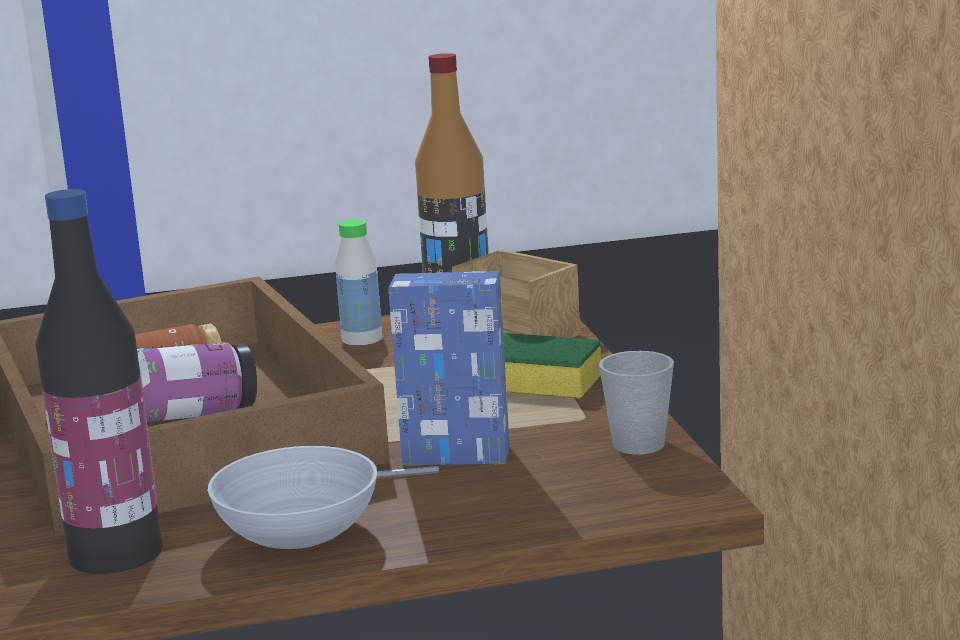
How far into the scene is the hex key at 407,472, counting from the camera? I need it in cm. Round it. Spell it out. one hundred forty-three centimetres
How far into the scene is the sponge at 550,365, counting from the camera? I need it in cm. Round it. Spell it out. one hundred fifty-eight centimetres
How far into the scene is the bottle at 357,285, counting from the camera? I need it in cm. Round it. Spell it out. one hundred seventy-five centimetres
